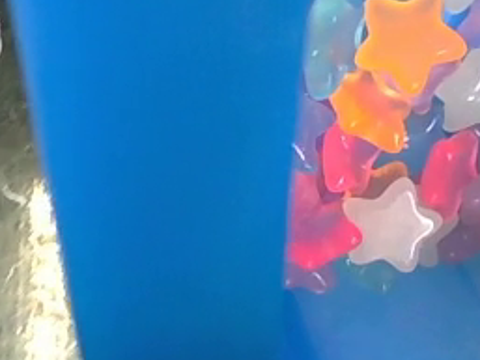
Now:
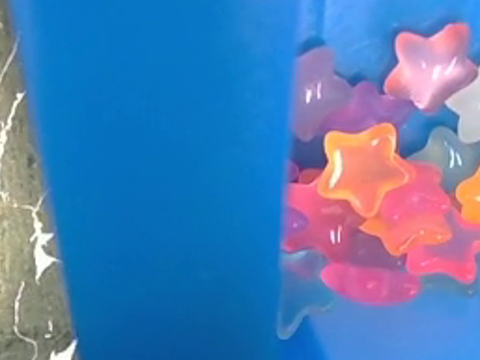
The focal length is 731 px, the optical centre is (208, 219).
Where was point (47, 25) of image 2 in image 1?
on the gripper
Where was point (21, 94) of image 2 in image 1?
out of view
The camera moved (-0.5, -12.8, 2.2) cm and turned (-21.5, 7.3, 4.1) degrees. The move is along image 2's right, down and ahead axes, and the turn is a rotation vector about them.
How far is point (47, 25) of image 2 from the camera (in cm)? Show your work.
Same point in image 1: it moves with the camera, so can't triangulate
Depth by eye ≈ 3.4 cm
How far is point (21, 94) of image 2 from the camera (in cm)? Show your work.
Same point in image 1: out of view, so can't triangulate
Depth by eye ≈ 17.1 cm
